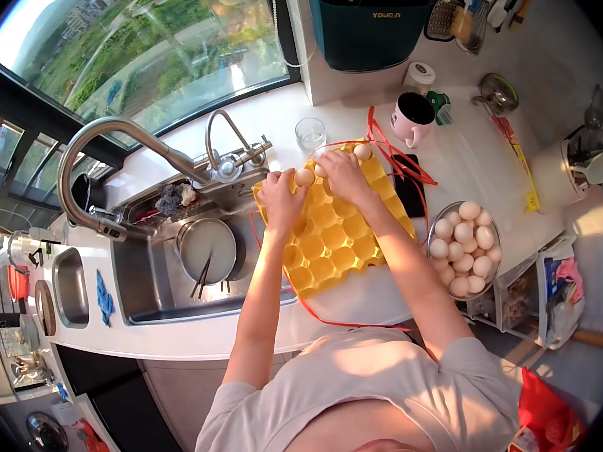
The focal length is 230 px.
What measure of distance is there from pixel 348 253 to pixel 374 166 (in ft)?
0.680

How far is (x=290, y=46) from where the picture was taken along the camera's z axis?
439mm

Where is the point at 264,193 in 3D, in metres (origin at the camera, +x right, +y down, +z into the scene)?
(-0.076, -0.067, 0.467)

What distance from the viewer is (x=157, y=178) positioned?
2.389 ft

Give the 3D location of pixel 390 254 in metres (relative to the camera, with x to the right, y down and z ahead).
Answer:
(0.154, 0.049, 0.378)

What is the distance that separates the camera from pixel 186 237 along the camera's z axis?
28.74 inches

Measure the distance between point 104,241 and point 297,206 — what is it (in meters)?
0.713

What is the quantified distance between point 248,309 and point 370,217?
268 millimetres

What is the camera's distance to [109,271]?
1.900 ft

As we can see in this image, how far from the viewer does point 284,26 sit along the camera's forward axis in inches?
14.95

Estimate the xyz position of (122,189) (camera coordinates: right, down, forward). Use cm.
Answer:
(-64.1, -13.2, 64.1)

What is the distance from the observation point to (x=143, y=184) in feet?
2.321

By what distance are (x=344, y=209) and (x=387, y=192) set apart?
0.106 metres

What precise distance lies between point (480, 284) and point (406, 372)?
1.078 feet

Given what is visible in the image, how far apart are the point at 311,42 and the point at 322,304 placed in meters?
0.563

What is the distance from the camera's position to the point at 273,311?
0.401 meters

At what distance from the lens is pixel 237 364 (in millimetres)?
306

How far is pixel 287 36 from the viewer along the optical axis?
0.410 metres
